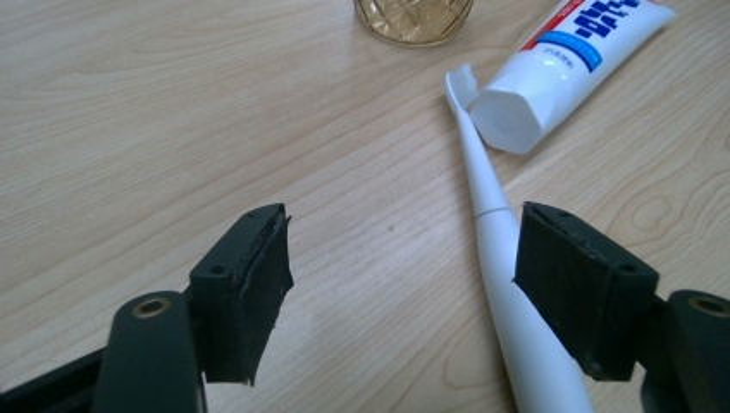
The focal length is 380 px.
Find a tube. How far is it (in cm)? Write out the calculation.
Pixel: (591, 33)
Edge pixels: (537, 33), (591, 90)
Span in pixels = sqrt((591 - 537)^2 + (90 - 33)^2) = 79 px
Physical span ≈ 3.9 cm
Depth = focal length * physical span / span in pixels = 380 * 3.9 / 79 = 18.8 cm
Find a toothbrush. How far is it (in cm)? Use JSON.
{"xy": [546, 377], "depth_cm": 13.3}
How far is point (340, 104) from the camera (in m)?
0.202
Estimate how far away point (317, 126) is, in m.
0.196
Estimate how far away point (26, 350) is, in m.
0.150
